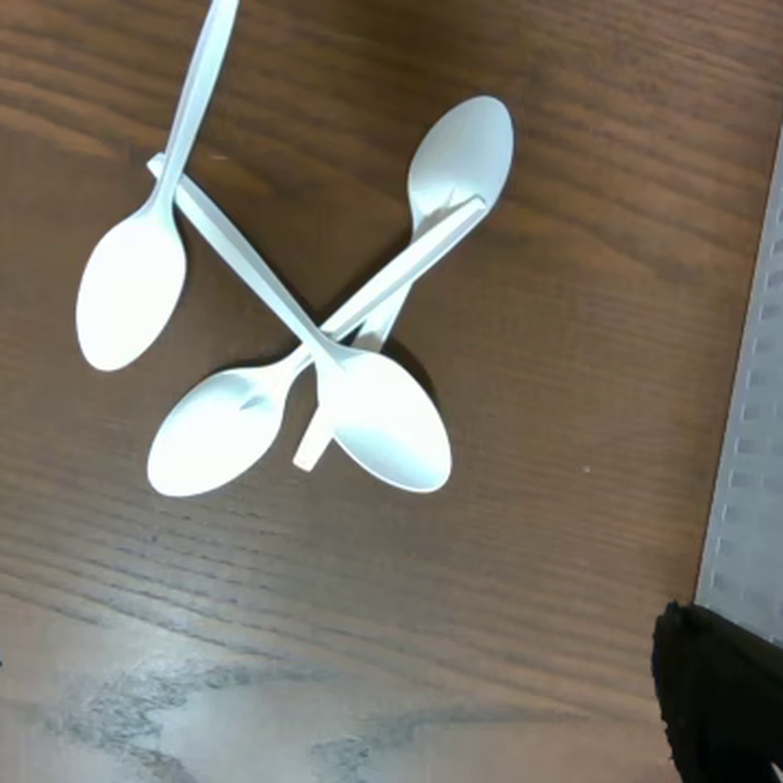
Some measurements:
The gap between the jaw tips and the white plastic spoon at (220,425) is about 181 mm.
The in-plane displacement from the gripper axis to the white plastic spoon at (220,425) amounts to 36 mm to the left and 59 mm down.
